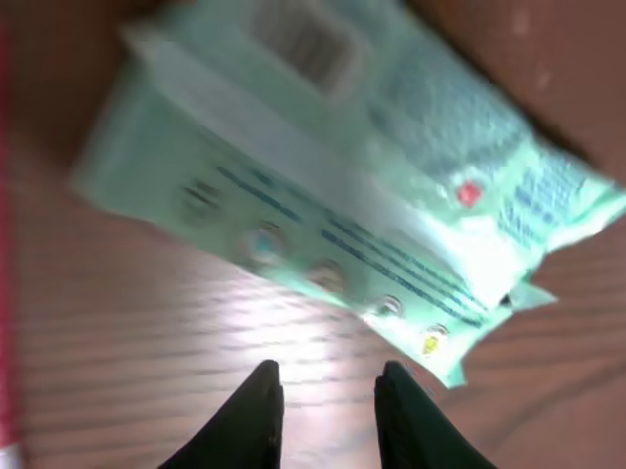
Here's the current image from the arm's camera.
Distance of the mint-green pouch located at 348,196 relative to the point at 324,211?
8mm
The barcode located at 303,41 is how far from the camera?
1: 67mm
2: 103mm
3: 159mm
2
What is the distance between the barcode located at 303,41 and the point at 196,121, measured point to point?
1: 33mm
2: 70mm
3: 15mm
1
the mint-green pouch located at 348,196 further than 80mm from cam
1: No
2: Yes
2
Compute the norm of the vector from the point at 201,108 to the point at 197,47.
14mm
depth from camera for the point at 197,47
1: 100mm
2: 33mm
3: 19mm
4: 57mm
1
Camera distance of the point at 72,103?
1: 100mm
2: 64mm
1
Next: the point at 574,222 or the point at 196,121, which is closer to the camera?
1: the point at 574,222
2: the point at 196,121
2
